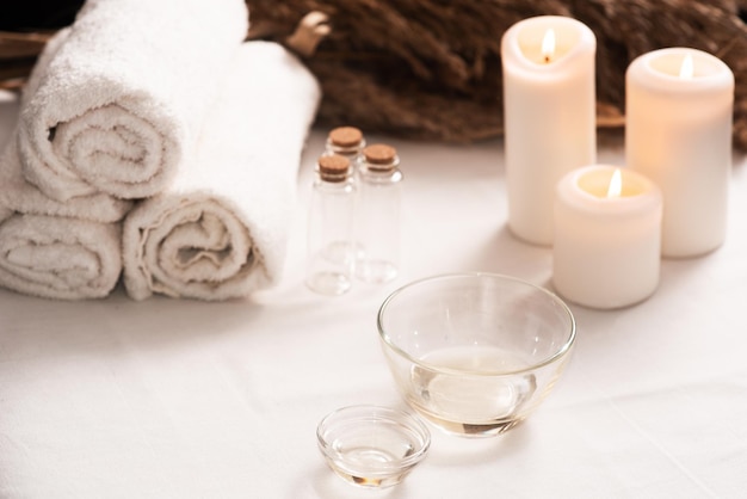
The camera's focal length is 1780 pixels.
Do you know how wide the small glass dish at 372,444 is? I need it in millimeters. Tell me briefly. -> That'd be about 60 millimetres.
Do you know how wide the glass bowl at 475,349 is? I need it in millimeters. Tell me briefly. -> That'd be about 109 millimetres.
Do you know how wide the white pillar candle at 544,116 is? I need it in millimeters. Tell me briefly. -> That'd be about 59 millimetres.
